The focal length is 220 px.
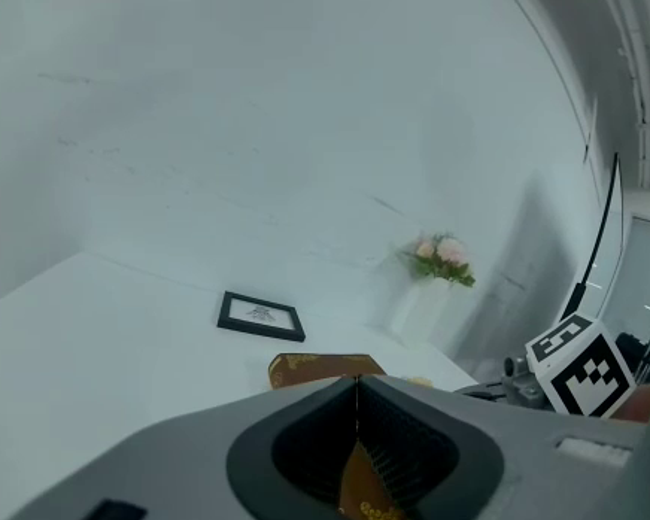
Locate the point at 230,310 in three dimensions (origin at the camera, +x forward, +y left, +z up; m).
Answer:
(0.400, 0.174, -0.092)

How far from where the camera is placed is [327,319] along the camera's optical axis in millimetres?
541

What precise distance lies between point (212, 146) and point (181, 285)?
0.886ft

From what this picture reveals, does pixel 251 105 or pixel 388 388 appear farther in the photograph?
pixel 251 105

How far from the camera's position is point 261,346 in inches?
14.07

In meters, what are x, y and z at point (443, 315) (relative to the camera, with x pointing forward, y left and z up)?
(0.696, -0.405, -0.194)

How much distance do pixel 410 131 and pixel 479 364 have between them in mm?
1120

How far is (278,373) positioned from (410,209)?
18.60 inches

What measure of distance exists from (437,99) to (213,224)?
2.008 ft

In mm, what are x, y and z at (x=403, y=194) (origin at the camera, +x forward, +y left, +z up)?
(516, -189, 163)

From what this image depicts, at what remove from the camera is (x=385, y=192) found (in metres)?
0.50

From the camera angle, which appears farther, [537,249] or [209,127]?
[537,249]

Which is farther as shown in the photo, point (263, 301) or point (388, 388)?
point (263, 301)

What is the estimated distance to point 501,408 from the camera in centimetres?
5.4

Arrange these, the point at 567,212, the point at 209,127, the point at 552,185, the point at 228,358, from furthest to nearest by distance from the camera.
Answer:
the point at 567,212 → the point at 552,185 → the point at 209,127 → the point at 228,358

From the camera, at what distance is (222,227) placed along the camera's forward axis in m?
0.43

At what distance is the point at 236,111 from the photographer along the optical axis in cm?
36.8

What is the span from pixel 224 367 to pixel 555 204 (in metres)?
1.47

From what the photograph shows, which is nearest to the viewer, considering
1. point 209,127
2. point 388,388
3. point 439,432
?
point 439,432

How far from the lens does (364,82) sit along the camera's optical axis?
0.41 metres

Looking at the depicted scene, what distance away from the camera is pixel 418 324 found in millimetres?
541

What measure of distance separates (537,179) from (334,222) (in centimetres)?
93.6

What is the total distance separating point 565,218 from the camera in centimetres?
86.9
